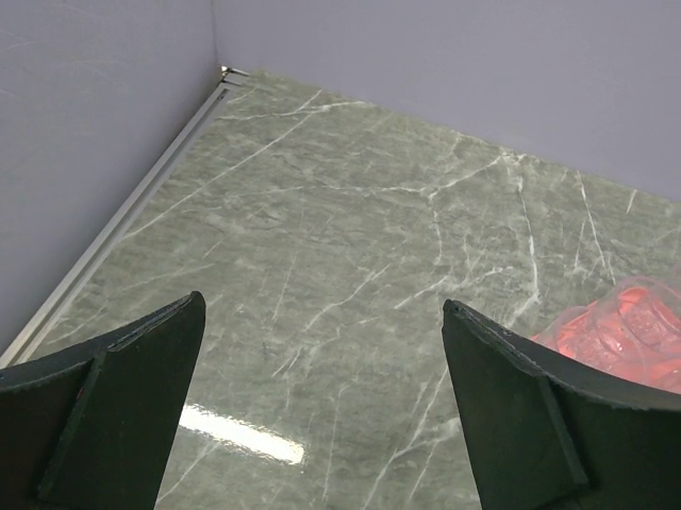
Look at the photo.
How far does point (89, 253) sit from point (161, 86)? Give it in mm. Around 231 mm.
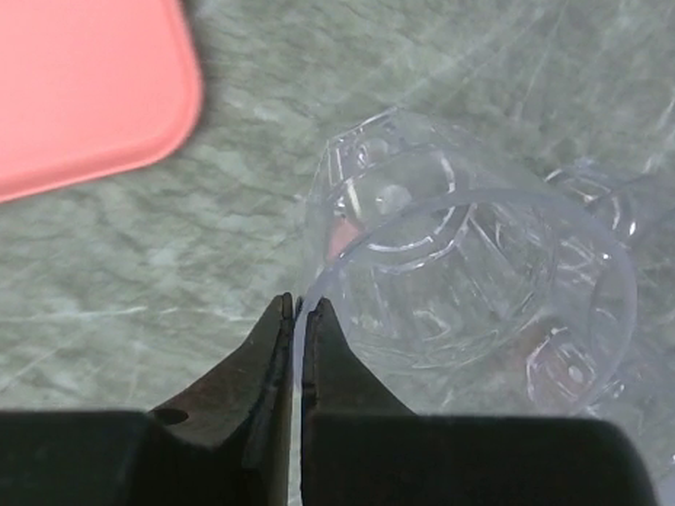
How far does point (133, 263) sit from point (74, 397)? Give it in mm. Around 84 mm.
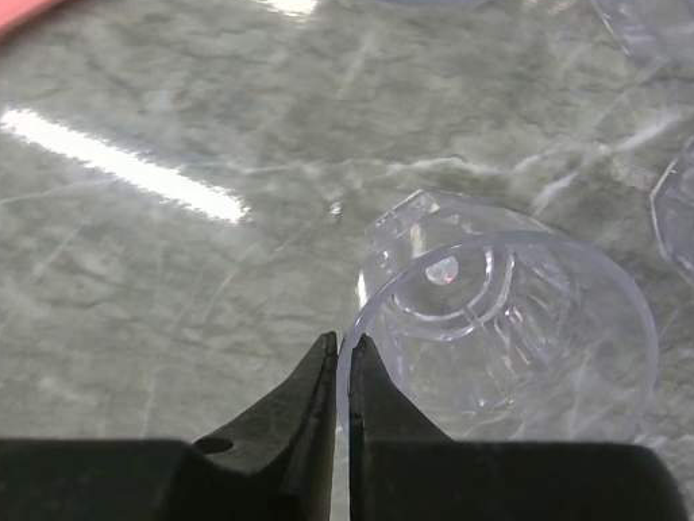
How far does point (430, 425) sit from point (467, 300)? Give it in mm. Around 143 mm.
